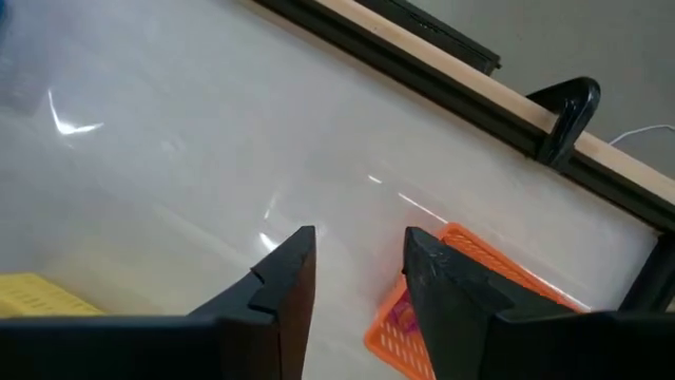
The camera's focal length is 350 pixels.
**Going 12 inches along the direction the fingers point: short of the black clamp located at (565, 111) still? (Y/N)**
N

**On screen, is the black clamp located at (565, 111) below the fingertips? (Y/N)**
N

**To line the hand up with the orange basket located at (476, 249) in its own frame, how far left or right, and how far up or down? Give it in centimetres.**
right: 10 centimetres, then down: 8 centimetres

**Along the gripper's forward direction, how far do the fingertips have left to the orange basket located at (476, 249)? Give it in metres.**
0.13 metres

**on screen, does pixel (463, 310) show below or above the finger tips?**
below

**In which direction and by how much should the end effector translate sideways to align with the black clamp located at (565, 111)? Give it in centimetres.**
right: 18 centimetres

